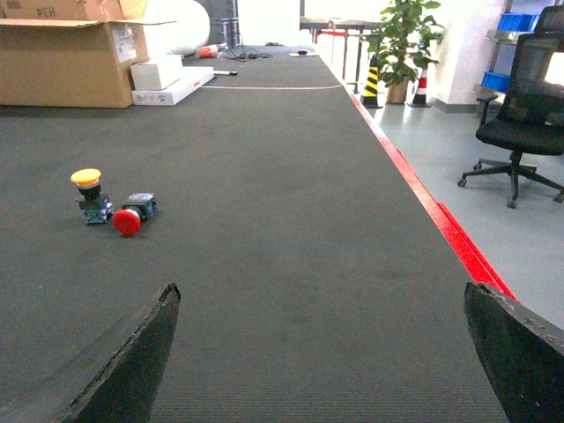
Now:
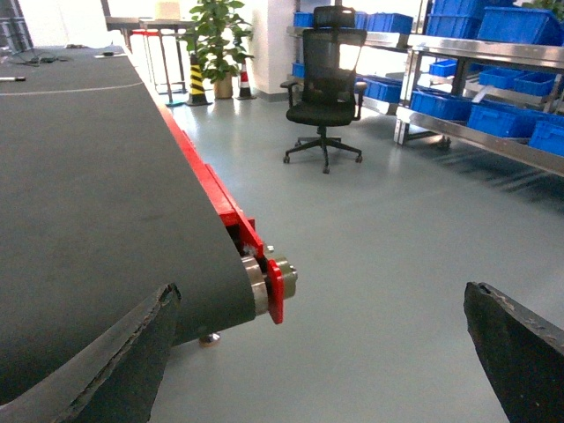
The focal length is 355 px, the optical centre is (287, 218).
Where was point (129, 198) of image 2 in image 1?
[355, 235]
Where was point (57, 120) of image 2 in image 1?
[267, 119]
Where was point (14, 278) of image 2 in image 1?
[247, 325]
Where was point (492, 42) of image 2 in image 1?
out of view
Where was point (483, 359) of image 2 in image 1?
on the gripper
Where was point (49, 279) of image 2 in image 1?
[284, 340]
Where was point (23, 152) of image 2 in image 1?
[240, 152]
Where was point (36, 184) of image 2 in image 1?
[255, 194]
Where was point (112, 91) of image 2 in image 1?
[312, 92]
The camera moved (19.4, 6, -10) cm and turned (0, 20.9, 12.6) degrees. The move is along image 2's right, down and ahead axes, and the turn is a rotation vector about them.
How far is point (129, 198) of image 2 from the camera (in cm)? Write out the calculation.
Same point in image 1: (355, 235)
Lens distortion: small
Corrected for the turn = (355, 235) rotated by (0, -20.9, -12.6) degrees = (227, 234)
Disparity in x = 227 - 129 = 98 px
Pixels from centre = 227 - 287 = -60 px
Depth = (focal length * move right - pixels from centre * move ahead) / disparity = (355 * 19.4 - (-60) * (-10)) / 98 = (6887 - 600) / 98 = 6287 / 98 = 64.2 cm
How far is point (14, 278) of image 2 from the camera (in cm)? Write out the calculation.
Same point in image 1: (247, 325)
Lens distortion: small
Corrected for the turn = (247, 325) rotated by (0, -20.9, -12.6) degrees = (133, 358)
Disparity in x = 133 - 14 = 119 px
Pixels from centre = 133 - 287 = -154 px
Depth = (focal length * move right - pixels from centre * move ahead) / disparity = (355 * 19.4 - (-154) * (-10)) / 119 = (6887 - 1540) / 119 = 5347 / 119 = 44.9 cm
